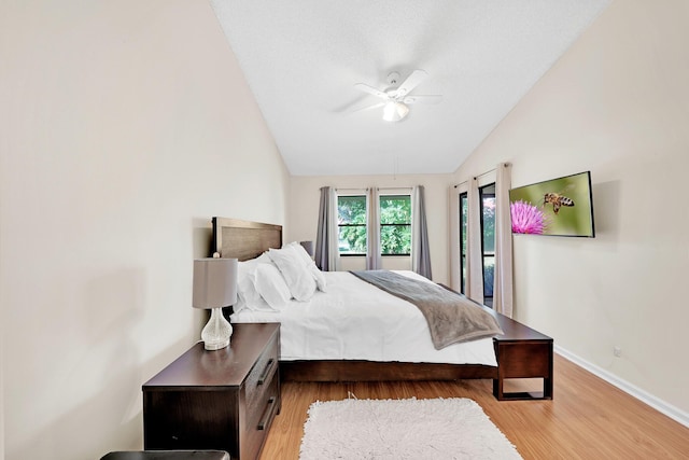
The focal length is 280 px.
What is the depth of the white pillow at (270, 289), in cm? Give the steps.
Endpoints: (257, 264), (286, 305)
Actual span ≈ 36.6 cm
Span in the image = √((286 - 257)² + (305 - 264)²) = 50 px
Depth = focal length × actual span / span in the image = 280 × 36.6 / 50 = 205.0 cm
